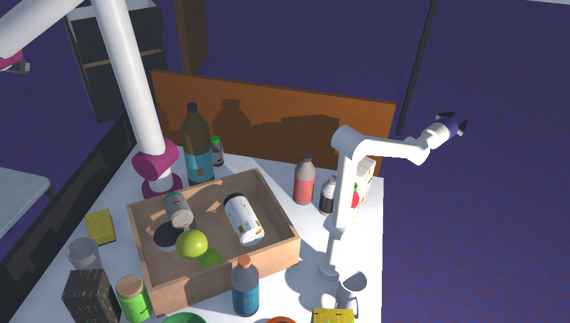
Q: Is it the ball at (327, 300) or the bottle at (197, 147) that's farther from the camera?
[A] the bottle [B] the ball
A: [A]
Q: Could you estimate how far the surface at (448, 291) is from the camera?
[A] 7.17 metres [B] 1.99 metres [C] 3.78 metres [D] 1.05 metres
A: [B]
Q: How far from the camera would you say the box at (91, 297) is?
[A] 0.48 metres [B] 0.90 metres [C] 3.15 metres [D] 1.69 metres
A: [B]
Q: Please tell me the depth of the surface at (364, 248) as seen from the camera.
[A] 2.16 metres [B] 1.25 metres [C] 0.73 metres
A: [B]
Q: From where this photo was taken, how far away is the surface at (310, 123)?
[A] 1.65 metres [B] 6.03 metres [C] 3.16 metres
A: [A]
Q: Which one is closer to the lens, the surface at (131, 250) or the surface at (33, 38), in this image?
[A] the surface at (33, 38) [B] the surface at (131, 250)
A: [A]
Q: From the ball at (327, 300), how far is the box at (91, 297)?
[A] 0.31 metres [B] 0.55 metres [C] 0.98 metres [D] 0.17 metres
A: [B]
